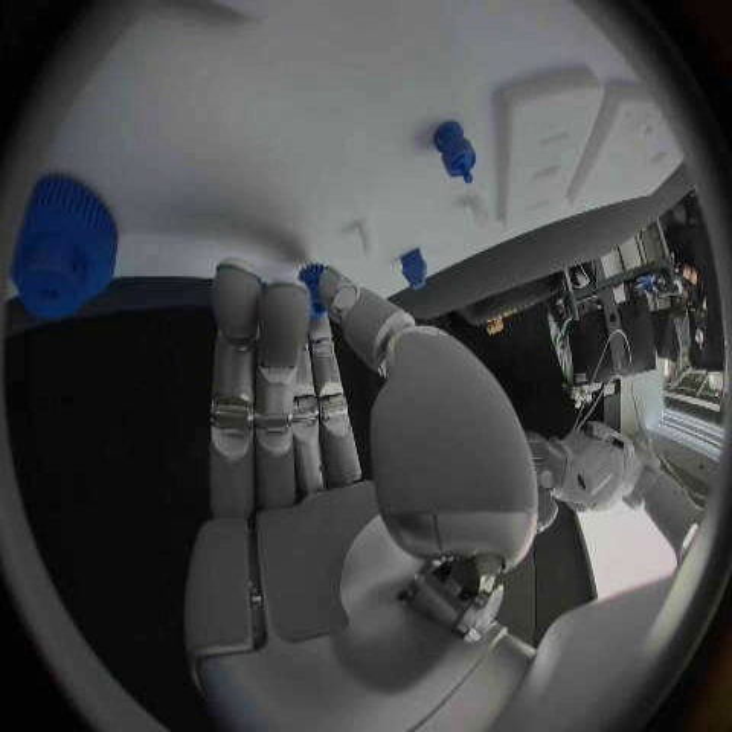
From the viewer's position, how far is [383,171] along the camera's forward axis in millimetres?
79

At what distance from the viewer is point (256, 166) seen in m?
0.06

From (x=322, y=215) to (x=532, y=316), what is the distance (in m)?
3.08

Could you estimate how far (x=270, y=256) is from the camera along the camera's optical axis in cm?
11.7

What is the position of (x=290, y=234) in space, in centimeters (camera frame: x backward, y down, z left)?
(-10.4, -6.0, 3.9)

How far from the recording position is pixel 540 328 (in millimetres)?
2093

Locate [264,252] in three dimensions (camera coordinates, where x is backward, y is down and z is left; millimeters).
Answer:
(-111, -56, 59)

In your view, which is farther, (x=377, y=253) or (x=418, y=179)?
(x=377, y=253)

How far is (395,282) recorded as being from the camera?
23.2 centimetres

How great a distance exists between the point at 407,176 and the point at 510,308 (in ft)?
4.67

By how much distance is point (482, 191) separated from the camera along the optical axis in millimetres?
98

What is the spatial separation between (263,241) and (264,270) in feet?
0.10

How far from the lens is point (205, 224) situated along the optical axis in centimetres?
7.2

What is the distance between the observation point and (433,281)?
284 mm

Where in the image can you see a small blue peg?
[313, 278]

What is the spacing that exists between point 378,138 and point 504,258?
27.6 cm

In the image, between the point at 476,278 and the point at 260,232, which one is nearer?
the point at 260,232

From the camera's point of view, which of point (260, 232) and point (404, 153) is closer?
point (404, 153)
